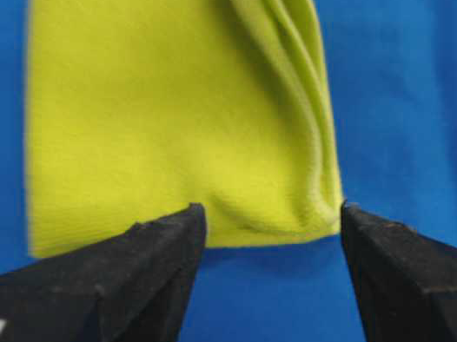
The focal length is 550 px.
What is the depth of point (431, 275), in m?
0.101
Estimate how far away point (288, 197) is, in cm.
23.1
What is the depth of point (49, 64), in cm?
25.1
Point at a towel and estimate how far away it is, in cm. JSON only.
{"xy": [168, 101], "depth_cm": 25.0}
